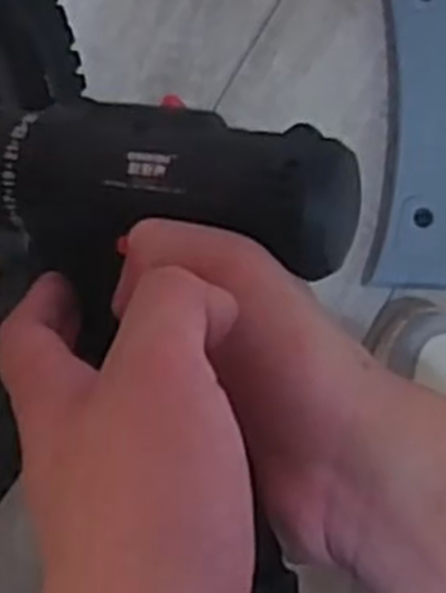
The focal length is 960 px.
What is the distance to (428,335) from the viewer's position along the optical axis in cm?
71.8

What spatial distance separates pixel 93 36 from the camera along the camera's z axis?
0.754 metres

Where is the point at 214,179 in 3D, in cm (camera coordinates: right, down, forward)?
(-0.3, -3.7, 31.0)

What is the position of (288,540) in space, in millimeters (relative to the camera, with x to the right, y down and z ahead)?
(20, 75, 291)

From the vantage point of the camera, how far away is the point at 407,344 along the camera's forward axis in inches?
28.46

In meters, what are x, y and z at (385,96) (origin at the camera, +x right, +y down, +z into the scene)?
(0.131, -0.160, 0.792)

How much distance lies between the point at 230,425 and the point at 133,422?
24mm

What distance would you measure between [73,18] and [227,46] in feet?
0.398

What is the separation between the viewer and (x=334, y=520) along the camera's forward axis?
281 millimetres

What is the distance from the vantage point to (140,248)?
11.81 inches

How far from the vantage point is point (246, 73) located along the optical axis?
0.771 m

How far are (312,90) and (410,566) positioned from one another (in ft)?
1.832

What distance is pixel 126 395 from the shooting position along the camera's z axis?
0.218m

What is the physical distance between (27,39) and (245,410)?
1.267 ft

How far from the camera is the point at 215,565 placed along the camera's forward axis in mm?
202

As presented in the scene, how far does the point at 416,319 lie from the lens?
28.50 inches
